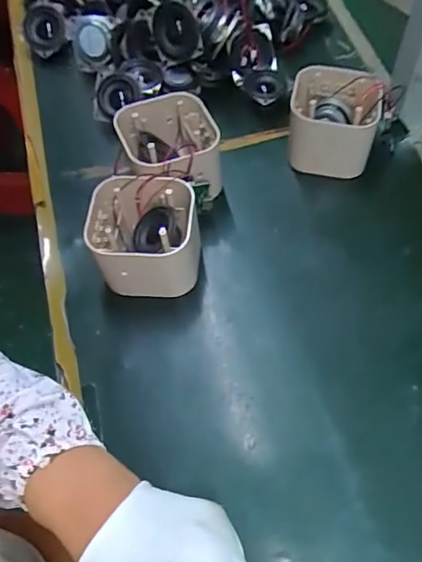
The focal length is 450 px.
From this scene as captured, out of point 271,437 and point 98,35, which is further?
point 98,35

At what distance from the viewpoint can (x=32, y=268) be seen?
53.79 inches

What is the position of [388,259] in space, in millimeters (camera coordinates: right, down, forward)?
(175, -15, 441)

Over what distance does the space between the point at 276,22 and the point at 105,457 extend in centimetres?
57.2

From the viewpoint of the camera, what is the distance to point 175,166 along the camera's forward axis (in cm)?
45.2

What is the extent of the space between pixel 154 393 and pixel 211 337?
72mm

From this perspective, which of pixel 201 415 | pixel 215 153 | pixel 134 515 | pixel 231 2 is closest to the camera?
pixel 134 515

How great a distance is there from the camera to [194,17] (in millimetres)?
599

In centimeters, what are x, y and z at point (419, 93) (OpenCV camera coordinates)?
(22.8, -18.9, 52.5)

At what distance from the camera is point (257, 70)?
61.1 cm

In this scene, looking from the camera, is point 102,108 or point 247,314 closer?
point 247,314

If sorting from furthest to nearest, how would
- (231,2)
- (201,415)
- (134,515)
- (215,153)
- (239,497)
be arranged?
1. (231,2)
2. (215,153)
3. (201,415)
4. (239,497)
5. (134,515)

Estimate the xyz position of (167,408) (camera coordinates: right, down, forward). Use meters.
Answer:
(-0.037, 0.111, 0.371)

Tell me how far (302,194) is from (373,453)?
291 millimetres

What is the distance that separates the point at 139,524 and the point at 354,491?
0.170 meters

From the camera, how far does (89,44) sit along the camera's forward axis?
2.072 feet

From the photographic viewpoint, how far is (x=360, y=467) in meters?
0.320

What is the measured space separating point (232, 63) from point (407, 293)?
13.95 inches

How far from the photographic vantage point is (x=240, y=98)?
1.935 ft

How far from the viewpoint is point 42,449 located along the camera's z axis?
286mm

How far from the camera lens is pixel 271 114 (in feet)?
1.926

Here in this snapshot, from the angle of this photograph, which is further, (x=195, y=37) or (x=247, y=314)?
(x=195, y=37)
